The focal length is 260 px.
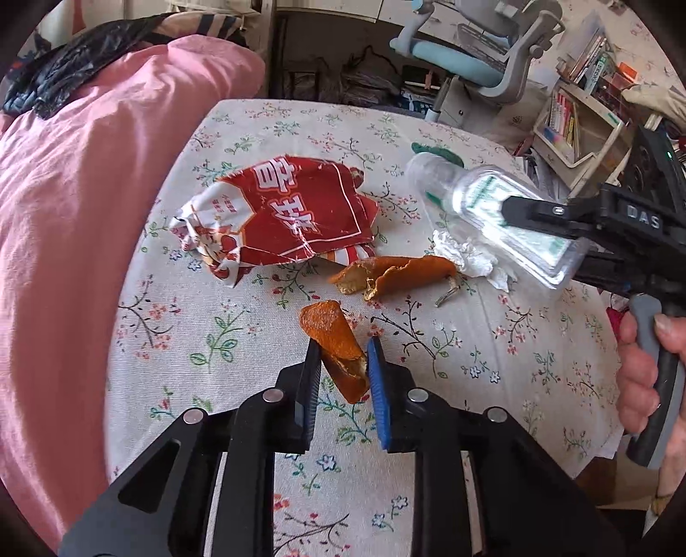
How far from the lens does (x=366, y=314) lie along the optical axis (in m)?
0.158

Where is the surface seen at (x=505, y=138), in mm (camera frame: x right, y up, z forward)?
(639, 550, 779)

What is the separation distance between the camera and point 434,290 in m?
0.179

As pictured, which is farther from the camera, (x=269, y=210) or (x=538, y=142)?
(x=538, y=142)

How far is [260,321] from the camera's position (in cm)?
14.1

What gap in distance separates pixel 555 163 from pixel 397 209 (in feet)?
2.887

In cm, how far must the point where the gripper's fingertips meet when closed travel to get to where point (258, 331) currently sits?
4.6

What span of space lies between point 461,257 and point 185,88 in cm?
39.6

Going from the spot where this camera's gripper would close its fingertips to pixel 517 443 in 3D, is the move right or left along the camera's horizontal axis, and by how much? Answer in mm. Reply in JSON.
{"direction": "right", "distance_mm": 46}

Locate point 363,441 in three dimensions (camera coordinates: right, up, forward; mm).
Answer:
(11, -83, 116)

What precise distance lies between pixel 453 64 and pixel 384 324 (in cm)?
76.7

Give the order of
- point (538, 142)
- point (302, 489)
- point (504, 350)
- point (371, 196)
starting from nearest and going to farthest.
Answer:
point (302, 489) < point (504, 350) < point (371, 196) < point (538, 142)

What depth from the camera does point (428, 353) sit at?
5.98 inches

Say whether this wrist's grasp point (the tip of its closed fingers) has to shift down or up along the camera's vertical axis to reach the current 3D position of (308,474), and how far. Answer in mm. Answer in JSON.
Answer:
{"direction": "down", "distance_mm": 60}

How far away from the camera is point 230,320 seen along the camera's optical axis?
5.42 inches

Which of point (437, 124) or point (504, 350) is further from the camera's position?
point (437, 124)

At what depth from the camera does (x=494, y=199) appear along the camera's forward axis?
5.54 inches

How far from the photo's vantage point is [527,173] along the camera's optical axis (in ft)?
2.445

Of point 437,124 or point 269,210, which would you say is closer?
point 269,210

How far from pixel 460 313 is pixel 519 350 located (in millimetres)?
62

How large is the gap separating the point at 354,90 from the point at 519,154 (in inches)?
34.69

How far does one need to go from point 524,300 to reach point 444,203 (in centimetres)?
11.5

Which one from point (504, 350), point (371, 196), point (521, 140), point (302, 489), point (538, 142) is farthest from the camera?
point (521, 140)

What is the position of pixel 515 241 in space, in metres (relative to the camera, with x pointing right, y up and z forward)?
(0.099, 0.022, 0.126)

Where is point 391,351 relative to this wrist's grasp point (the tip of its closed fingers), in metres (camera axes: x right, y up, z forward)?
(0.029, -0.007, 0.017)

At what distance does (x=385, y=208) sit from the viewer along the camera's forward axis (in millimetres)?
215

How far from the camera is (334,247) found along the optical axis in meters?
0.161
